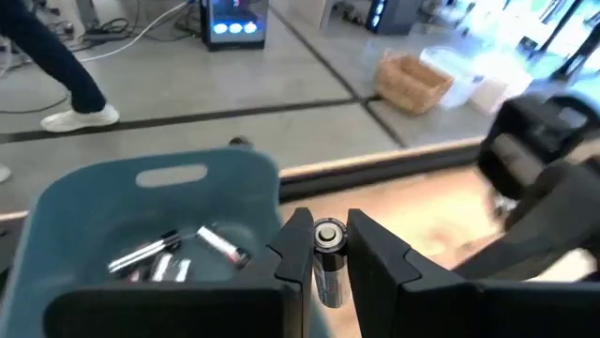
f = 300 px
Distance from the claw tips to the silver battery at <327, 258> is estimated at 13 mm.
